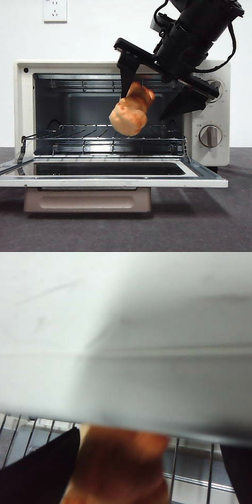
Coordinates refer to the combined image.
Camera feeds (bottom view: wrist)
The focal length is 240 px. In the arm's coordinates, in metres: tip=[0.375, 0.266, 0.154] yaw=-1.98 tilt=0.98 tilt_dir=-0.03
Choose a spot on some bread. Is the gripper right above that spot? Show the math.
Bread: at (119, 467)
Going straight down, the gripper lands at: (150, 434)
Error right in the picture ≈ -0.015 m
Error up in the picture ≈ -0.016 m
Picture right, in the arm's axes = (cos(yaw), sin(yaw)) = (cos(-1.98), sin(-1.98)) = (-0.398, -0.917)
Picture up, in the arm's axes = (-sin(yaw), cos(yaw)) = (0.917, -0.398)
Move = error right · picture right + error up · picture up = -0.015 · (-0.398, -0.917) + (-0.016) · (0.917, -0.398) = (-0.009, 0.020) m
Goal = tip + move = (0.375, 0.266) + (-0.009, 0.020) = (0.366, 0.286) m
Distance to move = √((-0.009)² + 0.020²) = 0.022 m
Lined up (within 0.02 m)? 0.022 ≥ 0.02, so no
